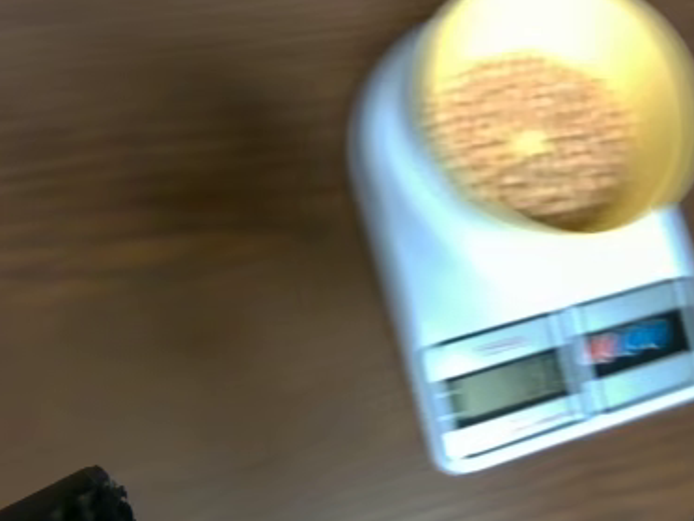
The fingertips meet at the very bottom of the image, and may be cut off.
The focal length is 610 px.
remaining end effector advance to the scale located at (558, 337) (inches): 7.3
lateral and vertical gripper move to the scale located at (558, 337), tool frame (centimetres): right 6.8, down 7.3
